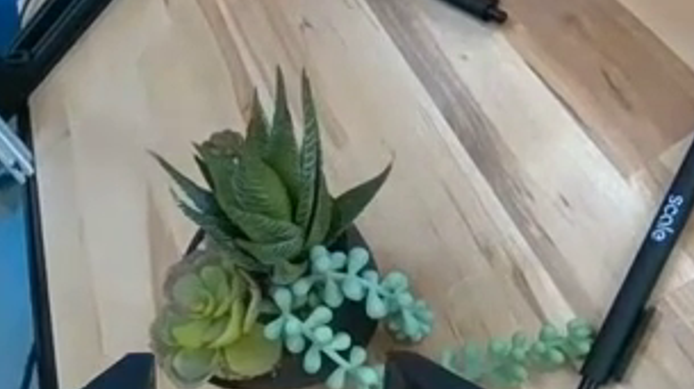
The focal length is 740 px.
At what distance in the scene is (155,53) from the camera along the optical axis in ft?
1.896

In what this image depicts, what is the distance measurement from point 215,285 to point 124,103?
12.20 inches

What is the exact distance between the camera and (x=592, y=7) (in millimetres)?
359

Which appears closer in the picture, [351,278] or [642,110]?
[351,278]

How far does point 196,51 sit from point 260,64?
0.080 meters

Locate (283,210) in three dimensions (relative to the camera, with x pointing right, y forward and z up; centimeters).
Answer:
(-2.6, 29.8, -0.6)

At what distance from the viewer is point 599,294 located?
0.996 feet

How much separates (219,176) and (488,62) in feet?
0.508

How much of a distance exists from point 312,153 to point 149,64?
324mm

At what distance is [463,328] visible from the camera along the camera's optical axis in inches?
12.96

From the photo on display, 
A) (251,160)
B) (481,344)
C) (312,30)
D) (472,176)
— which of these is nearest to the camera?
(251,160)

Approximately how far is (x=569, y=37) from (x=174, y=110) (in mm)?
281

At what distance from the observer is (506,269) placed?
33.0 cm

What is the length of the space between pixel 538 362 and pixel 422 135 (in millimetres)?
133

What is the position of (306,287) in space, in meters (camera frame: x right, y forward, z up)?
(-0.017, 0.298, -0.038)

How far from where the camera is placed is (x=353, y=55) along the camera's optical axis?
0.441 metres

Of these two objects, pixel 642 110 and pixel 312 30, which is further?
pixel 312 30

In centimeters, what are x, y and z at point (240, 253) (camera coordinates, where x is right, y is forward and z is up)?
(-4.4, 30.2, -2.4)

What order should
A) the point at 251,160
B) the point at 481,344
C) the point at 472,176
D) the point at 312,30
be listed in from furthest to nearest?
1. the point at 312,30
2. the point at 472,176
3. the point at 481,344
4. the point at 251,160

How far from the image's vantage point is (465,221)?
35.1 centimetres

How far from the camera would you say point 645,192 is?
1.019 ft

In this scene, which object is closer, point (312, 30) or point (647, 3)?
point (647, 3)

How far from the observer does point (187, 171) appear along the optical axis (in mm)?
493
